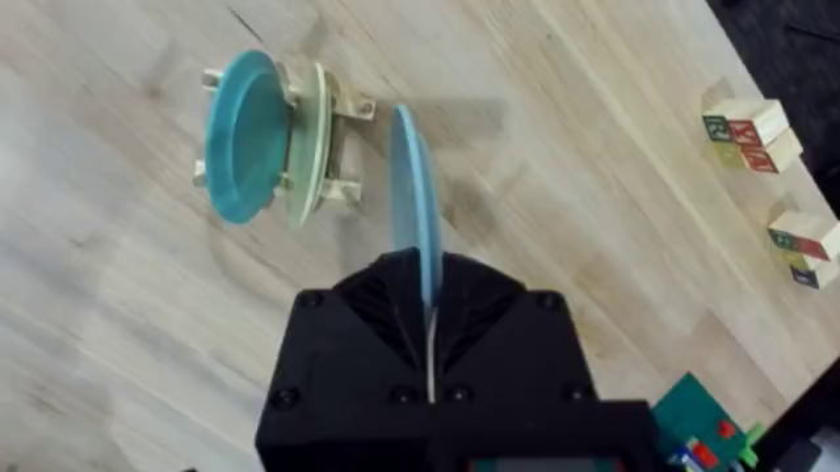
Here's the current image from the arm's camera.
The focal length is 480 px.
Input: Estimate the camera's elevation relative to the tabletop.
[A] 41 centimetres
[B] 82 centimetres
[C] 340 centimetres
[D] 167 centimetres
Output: A
